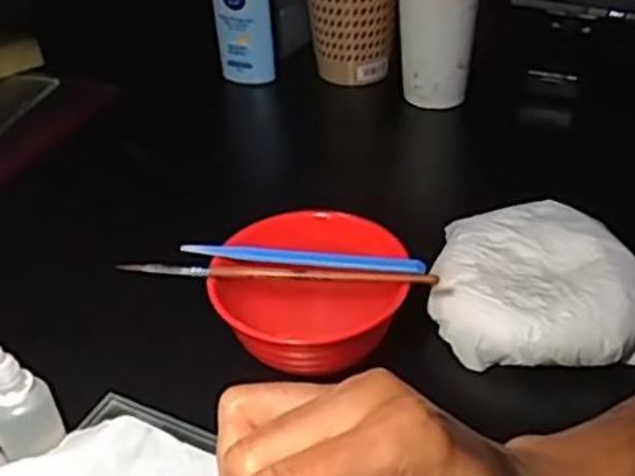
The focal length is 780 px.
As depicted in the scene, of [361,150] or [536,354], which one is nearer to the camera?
[536,354]

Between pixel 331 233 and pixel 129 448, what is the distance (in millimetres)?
170

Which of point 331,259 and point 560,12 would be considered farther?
point 560,12

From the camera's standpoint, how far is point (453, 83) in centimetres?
66.0

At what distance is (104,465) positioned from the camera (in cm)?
37.5

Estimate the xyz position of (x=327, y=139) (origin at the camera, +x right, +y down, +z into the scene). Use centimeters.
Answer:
(0.9, -9.1, 72.2)

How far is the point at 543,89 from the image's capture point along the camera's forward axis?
26.54 inches

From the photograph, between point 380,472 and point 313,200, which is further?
point 313,200

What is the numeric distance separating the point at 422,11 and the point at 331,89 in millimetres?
133

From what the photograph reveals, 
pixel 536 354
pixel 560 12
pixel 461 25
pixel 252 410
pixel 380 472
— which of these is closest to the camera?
pixel 380 472

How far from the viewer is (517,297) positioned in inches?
16.92

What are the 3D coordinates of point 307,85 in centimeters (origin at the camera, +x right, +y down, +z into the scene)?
(-0.9, -14.4, 73.6)

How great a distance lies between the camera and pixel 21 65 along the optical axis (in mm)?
748

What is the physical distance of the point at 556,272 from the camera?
44.9 centimetres

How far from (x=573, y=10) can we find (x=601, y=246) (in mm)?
334

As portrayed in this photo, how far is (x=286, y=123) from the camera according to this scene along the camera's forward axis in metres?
0.733

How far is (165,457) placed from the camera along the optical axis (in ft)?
1.251

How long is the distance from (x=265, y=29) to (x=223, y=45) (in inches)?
1.85

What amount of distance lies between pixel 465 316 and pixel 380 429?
21.2cm

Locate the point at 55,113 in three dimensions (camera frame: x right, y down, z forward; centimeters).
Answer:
(-22.4, -10.6, 67.4)

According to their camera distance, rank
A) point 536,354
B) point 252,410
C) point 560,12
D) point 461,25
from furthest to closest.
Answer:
point 560,12 > point 461,25 > point 536,354 > point 252,410

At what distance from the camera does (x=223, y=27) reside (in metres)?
0.714

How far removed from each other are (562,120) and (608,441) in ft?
1.436
